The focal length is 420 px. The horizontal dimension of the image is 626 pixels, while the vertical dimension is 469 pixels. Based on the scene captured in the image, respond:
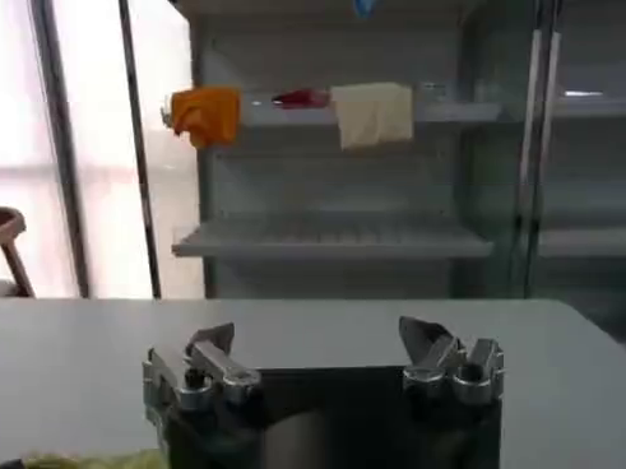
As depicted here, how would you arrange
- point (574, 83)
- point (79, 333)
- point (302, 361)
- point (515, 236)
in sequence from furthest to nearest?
point (574, 83) → point (515, 236) → point (79, 333) → point (302, 361)

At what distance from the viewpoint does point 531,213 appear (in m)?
1.032

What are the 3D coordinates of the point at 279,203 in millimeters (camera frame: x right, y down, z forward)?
(-121, -113, 1547)

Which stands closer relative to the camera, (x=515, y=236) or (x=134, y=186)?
(x=515, y=236)

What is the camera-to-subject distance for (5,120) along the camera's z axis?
5.921 feet

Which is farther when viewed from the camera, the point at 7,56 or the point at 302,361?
the point at 7,56

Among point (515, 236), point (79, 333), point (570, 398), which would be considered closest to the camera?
point (570, 398)

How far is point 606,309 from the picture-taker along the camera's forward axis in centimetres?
148.3

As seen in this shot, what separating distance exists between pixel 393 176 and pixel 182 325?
1.082 metres

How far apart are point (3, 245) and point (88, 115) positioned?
0.621 metres

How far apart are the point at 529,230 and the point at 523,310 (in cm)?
51.7

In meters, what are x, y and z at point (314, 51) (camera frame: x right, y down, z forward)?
(0.004, -0.622, 1.448)

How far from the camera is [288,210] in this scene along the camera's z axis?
5.090 ft

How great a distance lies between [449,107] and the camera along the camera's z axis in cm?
111.5

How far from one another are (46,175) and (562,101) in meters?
1.977

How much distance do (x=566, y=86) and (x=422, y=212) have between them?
0.610 metres

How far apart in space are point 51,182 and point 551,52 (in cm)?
193.2

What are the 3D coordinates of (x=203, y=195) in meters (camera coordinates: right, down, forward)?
(-0.403, -0.142, 1.553)

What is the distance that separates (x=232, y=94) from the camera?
113.0 cm

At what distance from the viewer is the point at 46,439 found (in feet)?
1.188

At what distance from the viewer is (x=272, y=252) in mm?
1190

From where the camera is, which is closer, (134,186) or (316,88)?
(316,88)

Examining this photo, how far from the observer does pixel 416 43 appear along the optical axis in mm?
1419
